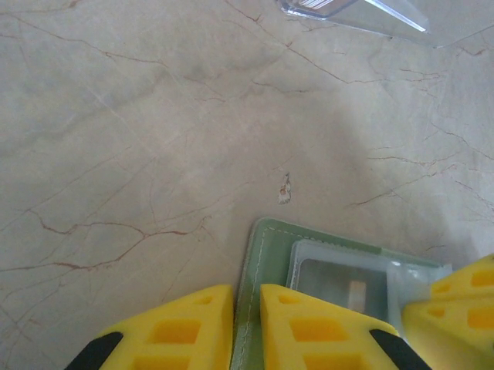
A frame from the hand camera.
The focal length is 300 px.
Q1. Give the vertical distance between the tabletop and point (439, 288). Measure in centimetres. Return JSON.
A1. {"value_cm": 2.2}

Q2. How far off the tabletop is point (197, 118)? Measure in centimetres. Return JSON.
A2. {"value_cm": 0.0}

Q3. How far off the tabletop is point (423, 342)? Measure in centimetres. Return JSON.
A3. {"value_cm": 2.3}

